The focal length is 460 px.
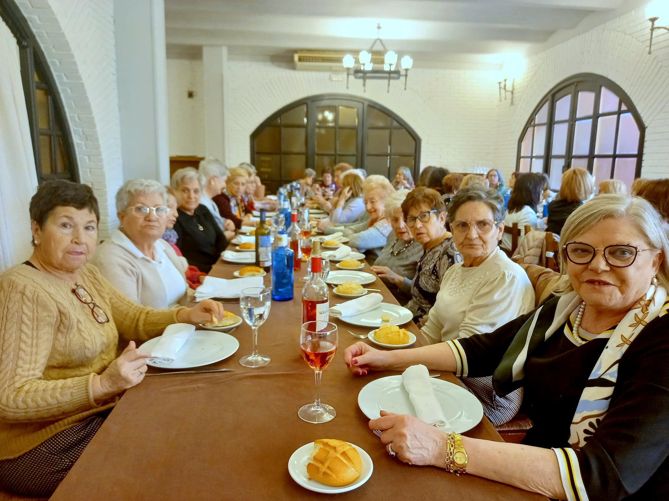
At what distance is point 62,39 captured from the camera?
358cm

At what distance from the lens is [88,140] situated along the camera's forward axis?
13.4 ft

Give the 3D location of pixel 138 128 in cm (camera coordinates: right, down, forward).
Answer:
(-203, -127, 473)

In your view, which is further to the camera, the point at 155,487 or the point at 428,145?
the point at 428,145

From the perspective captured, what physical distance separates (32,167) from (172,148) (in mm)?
6067

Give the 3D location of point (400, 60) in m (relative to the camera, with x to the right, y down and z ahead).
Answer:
(1.19, -3.41, 8.18)

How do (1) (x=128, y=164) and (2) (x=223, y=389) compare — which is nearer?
(2) (x=223, y=389)

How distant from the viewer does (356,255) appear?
3.20 metres

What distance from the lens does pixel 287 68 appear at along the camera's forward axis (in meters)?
8.79

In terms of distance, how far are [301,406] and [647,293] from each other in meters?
0.88

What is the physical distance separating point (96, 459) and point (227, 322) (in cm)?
78

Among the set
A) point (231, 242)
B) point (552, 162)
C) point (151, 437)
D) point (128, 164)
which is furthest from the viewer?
point (552, 162)

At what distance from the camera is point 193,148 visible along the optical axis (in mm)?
8930

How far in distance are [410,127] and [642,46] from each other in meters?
4.36

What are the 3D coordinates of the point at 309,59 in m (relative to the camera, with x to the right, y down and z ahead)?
(-0.45, -3.43, 8.17)

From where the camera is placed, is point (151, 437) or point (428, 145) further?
point (428, 145)

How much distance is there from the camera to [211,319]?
1674mm

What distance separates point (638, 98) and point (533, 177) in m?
2.15

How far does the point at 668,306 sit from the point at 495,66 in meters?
9.27

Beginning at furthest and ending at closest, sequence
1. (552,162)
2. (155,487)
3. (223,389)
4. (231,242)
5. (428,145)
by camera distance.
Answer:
(428,145) > (552,162) > (231,242) > (223,389) > (155,487)

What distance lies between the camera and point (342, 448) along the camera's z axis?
0.90 meters

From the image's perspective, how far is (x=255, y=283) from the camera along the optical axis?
2275mm

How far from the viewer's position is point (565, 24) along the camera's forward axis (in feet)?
21.3
